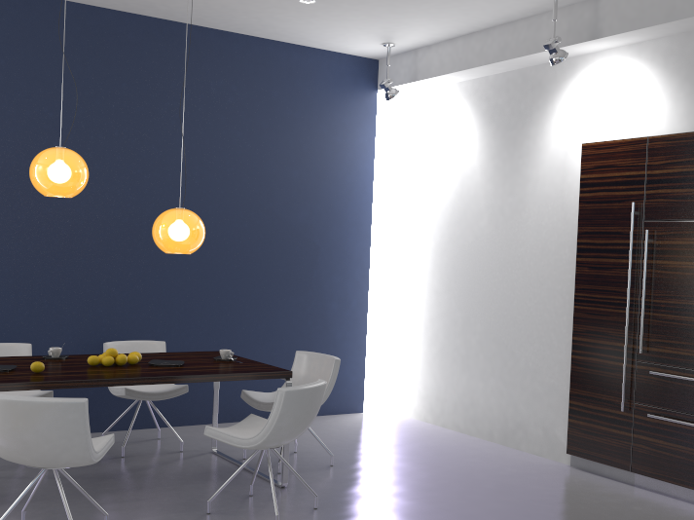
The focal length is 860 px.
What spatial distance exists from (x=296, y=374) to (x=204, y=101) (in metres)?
2.58

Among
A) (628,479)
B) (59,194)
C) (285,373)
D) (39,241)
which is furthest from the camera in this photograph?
(39,241)

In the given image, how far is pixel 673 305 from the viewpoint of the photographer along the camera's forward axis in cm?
600

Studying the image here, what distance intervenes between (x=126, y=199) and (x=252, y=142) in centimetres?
131

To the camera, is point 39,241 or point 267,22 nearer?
point 39,241

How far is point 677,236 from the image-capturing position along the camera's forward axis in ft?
19.6

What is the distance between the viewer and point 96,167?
23.1 ft

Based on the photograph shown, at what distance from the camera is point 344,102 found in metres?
8.36

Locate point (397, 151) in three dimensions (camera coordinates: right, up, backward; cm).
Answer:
(51, 110, -877)

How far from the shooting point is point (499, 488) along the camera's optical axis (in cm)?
599

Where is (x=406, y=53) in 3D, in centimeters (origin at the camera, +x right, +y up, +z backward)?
(56, 195, -821)

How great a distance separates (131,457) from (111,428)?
0.91 meters

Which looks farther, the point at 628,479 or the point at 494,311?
the point at 494,311

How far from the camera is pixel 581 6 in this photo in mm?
6455

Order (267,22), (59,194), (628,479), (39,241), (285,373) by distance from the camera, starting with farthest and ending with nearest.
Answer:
(267,22)
(39,241)
(628,479)
(285,373)
(59,194)

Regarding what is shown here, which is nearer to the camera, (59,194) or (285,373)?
(59,194)

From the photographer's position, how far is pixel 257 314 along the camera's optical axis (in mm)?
7899

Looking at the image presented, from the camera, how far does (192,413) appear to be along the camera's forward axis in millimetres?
7568

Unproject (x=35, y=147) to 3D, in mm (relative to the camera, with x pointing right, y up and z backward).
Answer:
(-2461, 888, -6753)

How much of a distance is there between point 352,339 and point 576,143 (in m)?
2.94

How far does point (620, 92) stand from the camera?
6.50 m

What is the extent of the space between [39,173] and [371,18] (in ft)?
10.3

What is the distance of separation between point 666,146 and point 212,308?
394 centimetres
